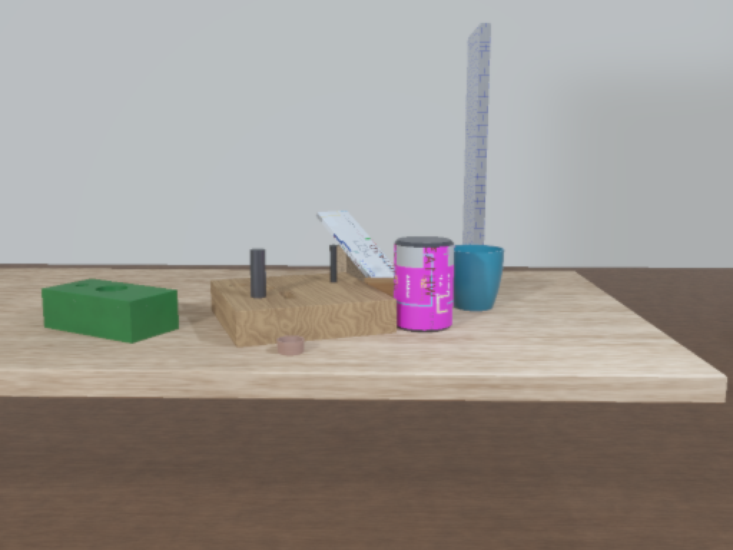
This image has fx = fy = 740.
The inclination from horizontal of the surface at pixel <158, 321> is 90°.
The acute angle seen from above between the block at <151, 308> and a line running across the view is 29°.
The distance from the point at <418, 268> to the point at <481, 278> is 14.5 centimetres.
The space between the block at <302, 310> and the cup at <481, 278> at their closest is 11.6 centimetres.
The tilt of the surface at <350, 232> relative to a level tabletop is 33°.
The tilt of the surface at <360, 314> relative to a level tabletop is 90°.
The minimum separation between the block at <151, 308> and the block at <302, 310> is 5.2 centimetres.
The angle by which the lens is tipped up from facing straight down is 80°.
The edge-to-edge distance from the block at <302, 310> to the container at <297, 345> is 2.2 centimetres.
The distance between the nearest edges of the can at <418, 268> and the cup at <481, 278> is 5.7 centimetres.
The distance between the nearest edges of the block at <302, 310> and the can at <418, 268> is 0.7 centimetres.
